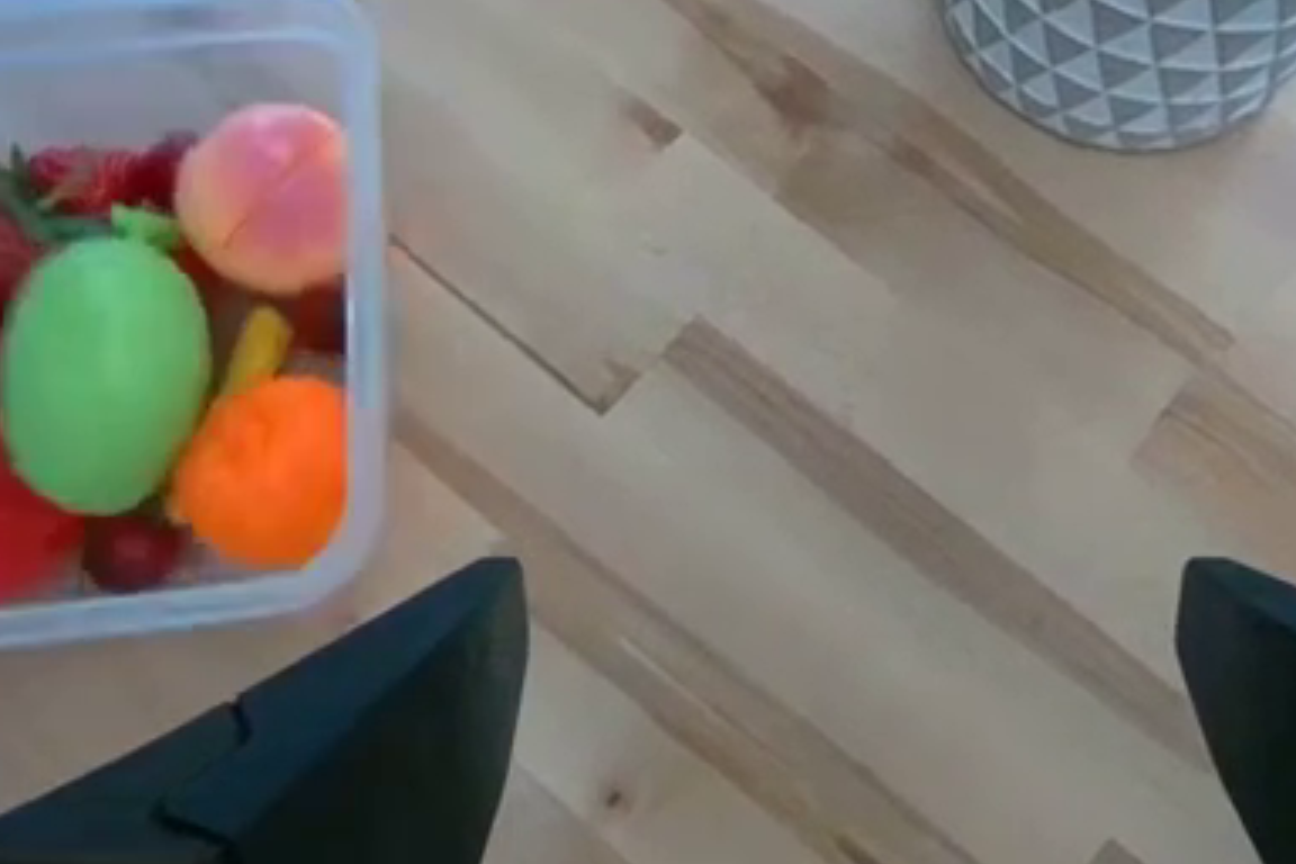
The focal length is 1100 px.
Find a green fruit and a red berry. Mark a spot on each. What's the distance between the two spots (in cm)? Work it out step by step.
Green fruit: at (106, 325), depth ≈ 26.2 cm
Red berry: at (129, 541), depth ≈ 28.7 cm
Gap in the image plane ≈ 5.6 cm
Depth gap = 28.7 - 26.2 = 2.5 cm
Straight-line distance = sqrt(gap in the image plane^2 + depth gap^2) = sqrt(5.6^2 + 2.5^2) = 6.1 cm
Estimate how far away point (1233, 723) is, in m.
0.097
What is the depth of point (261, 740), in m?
0.067
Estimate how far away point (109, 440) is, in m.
0.259
